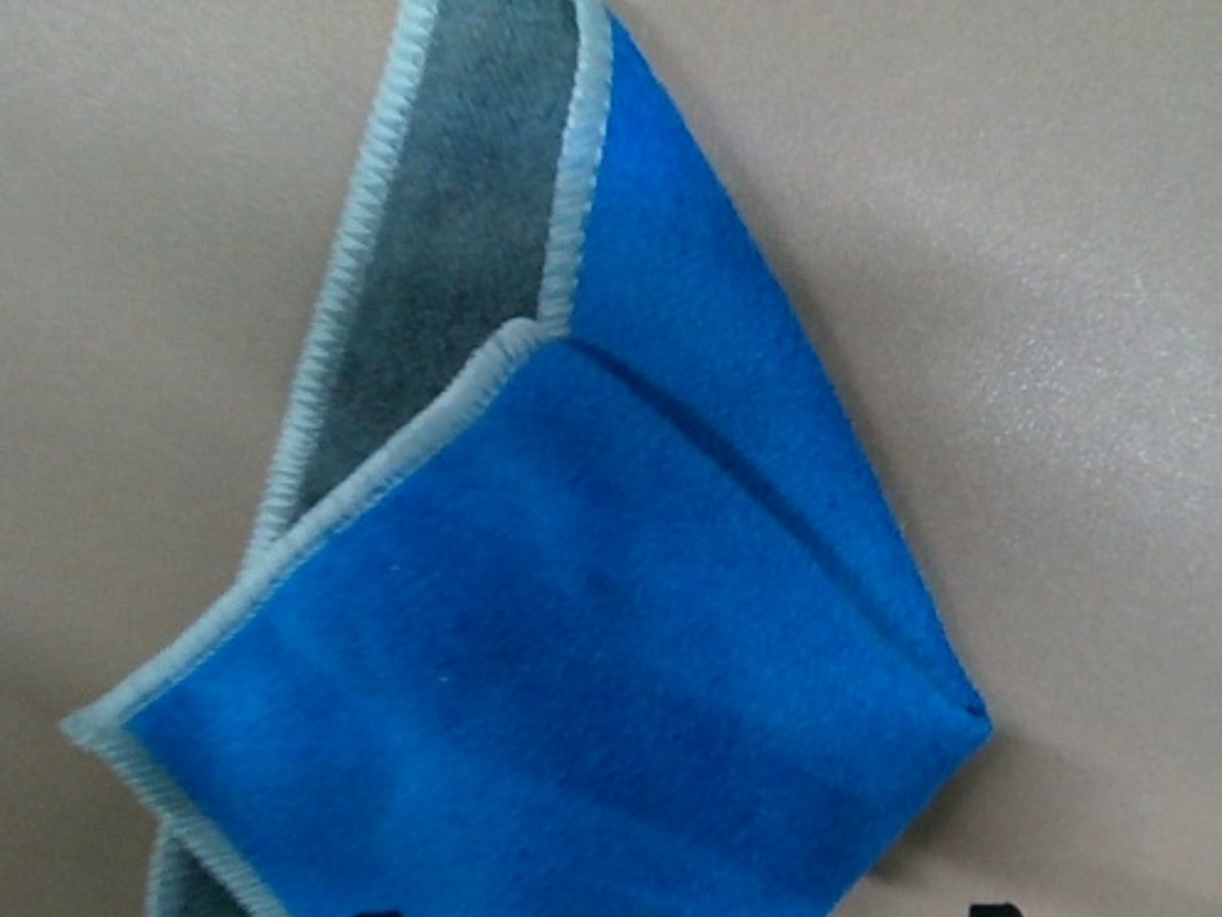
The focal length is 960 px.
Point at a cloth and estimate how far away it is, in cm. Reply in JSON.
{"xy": [580, 721], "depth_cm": 17.2}
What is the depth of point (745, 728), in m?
0.169
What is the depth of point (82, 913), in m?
0.200
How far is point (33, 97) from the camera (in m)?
0.162
